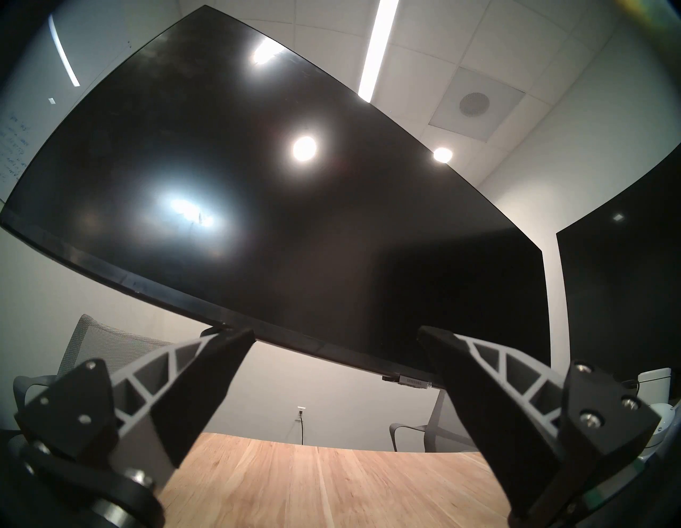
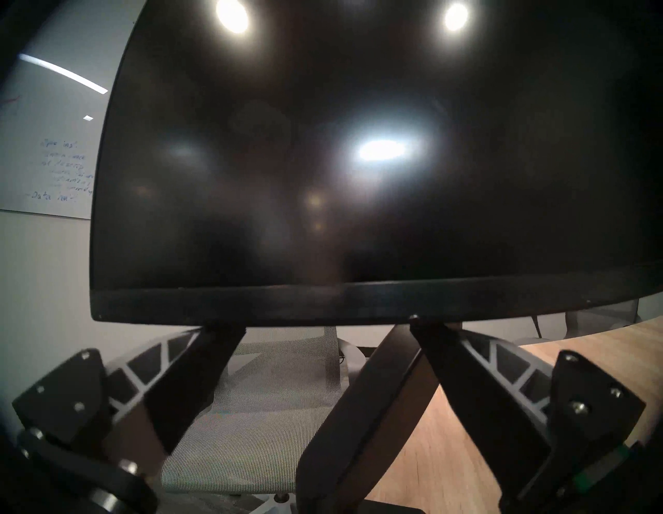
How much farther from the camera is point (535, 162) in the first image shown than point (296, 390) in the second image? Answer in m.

1.04 metres.

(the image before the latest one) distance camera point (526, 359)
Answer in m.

0.07 metres.

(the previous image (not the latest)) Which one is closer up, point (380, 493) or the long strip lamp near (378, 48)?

Point (380, 493).

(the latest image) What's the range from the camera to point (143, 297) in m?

0.09 metres.

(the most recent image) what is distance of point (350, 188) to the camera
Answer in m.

0.09 metres.

